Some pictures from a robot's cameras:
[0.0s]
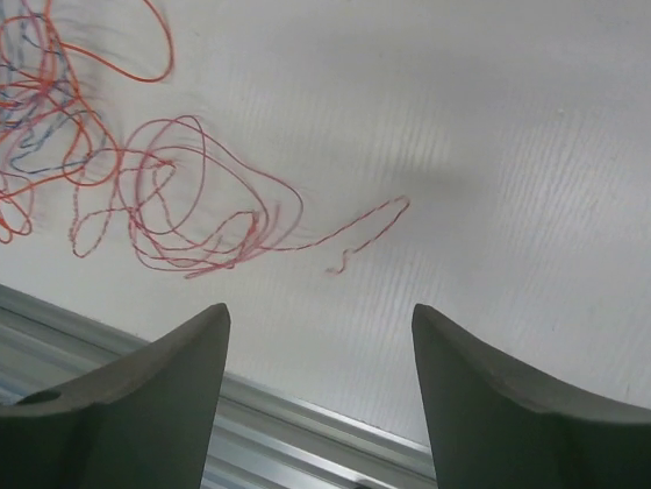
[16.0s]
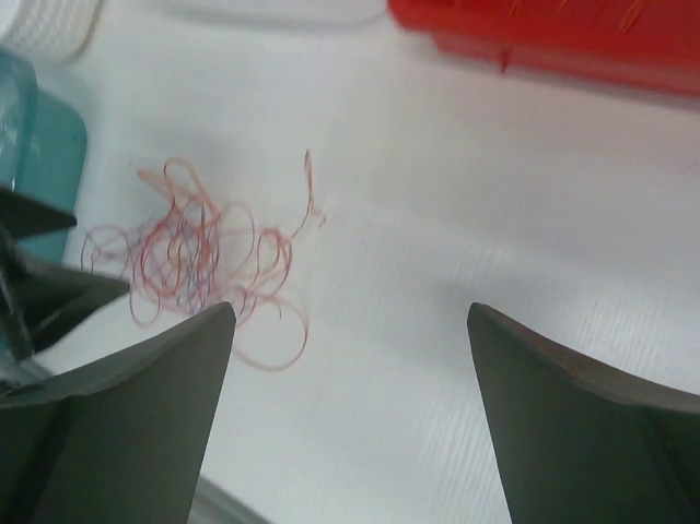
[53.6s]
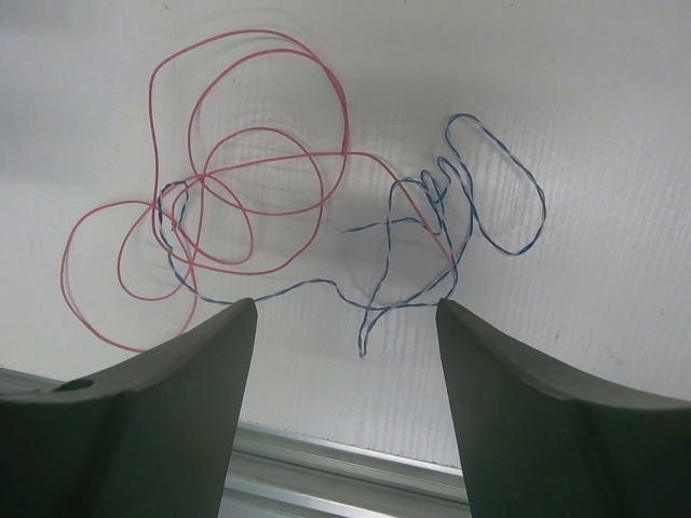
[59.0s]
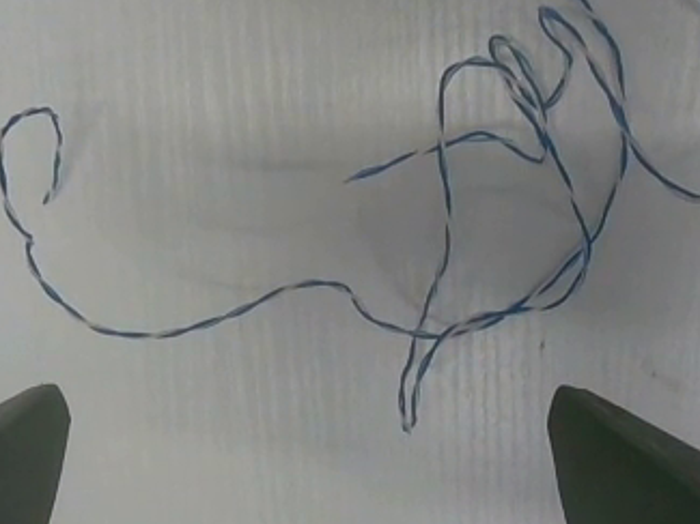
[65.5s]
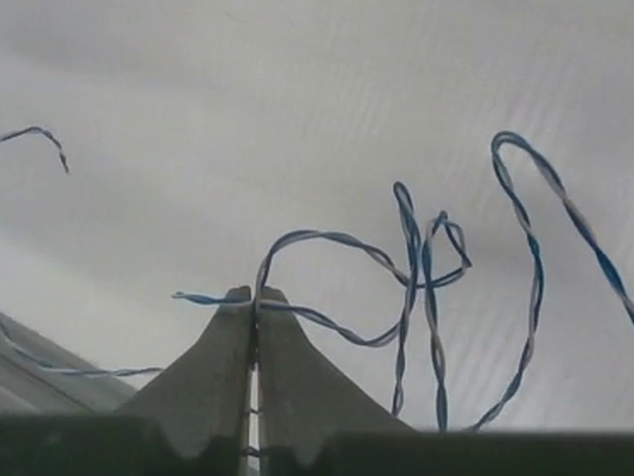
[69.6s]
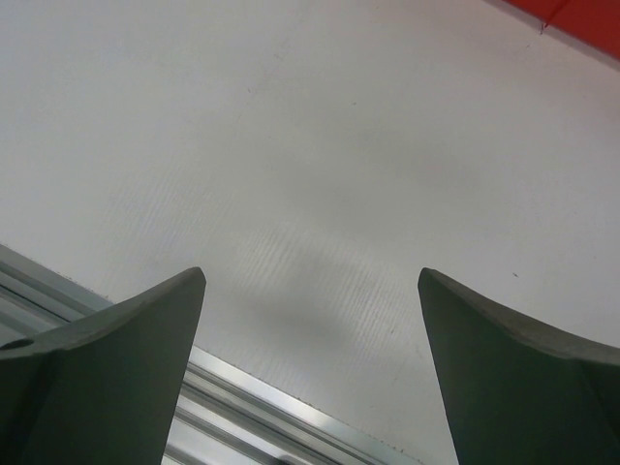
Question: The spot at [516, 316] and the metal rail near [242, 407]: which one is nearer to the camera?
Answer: the spot at [516, 316]

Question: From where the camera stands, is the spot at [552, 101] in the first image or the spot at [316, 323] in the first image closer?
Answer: the spot at [552, 101] in the first image

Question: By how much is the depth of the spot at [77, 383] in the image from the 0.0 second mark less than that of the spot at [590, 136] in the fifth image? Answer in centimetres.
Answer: 14.2 centimetres

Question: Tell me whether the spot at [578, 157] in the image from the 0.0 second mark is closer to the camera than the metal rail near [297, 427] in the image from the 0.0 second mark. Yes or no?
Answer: yes

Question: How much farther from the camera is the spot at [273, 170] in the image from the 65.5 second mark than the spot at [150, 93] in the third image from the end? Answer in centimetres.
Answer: 3.9 centimetres

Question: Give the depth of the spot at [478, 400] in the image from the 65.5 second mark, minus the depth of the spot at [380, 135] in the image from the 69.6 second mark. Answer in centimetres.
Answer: -10.4 centimetres

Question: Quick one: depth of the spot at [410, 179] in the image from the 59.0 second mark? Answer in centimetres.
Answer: approximately 21.3 centimetres

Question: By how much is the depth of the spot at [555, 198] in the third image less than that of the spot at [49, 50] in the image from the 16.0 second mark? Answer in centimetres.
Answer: 28.1 centimetres

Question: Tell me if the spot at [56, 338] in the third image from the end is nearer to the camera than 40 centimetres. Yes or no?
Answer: yes

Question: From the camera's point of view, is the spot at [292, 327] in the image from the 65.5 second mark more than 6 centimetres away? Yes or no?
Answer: yes

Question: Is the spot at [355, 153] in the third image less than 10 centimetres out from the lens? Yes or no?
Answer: no

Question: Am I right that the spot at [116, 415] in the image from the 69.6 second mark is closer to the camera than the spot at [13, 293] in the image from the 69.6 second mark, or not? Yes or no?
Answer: yes

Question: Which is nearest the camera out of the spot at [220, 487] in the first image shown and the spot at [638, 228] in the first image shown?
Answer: the spot at [638, 228] in the first image shown

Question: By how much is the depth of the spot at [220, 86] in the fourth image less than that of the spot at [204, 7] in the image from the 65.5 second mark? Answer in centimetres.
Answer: 5.1 centimetres

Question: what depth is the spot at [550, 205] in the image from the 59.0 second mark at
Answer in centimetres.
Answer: approximately 20.5 centimetres

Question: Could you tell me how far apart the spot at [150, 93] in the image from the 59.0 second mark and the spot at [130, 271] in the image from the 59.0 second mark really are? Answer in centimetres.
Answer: approximately 5.1 centimetres

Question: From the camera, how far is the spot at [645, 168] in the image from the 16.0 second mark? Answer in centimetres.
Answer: approximately 29.8 centimetres

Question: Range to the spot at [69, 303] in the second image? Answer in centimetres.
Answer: approximately 28.5 centimetres

